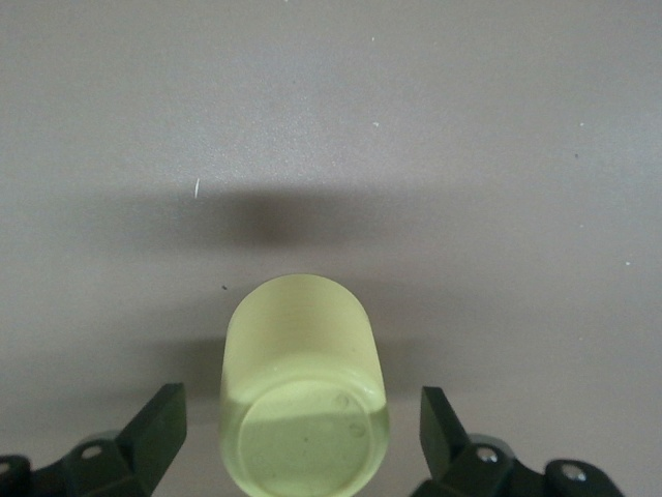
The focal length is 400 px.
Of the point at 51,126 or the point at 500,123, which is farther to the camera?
the point at 500,123

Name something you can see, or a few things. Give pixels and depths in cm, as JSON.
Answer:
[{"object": "yellow cup", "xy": [306, 400], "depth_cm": 12.4}]

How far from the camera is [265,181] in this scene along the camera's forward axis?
0.20 metres

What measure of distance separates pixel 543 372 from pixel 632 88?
161 millimetres

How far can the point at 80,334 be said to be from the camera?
0.648ft

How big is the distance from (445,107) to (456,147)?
2.1 centimetres

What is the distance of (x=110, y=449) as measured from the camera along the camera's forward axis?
10.9 centimetres

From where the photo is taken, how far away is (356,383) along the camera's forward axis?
0.12 metres

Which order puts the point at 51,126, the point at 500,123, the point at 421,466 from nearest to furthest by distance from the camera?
the point at 51,126 → the point at 500,123 → the point at 421,466

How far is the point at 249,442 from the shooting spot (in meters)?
0.12

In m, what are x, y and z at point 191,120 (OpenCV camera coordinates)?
(-0.068, -0.062, 0.190)

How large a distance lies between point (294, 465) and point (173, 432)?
0.149 feet

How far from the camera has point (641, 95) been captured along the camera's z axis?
0.21 m

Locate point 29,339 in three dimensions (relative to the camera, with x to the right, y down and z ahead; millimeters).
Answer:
(-150, 44, 195)

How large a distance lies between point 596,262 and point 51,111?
28.9cm

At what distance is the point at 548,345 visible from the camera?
0.23 meters

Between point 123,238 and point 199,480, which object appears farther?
point 199,480

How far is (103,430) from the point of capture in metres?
0.20
